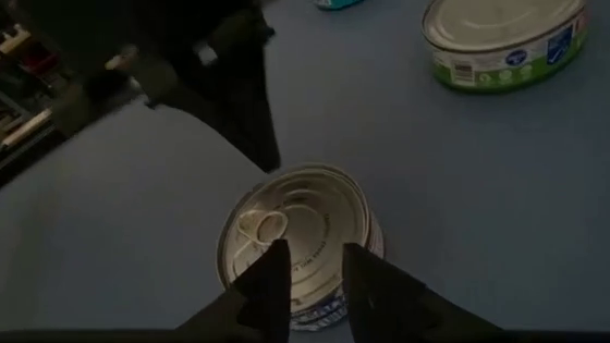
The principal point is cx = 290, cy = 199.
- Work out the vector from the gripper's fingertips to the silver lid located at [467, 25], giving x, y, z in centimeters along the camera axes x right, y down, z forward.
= 9.3, -12.0, 9.4
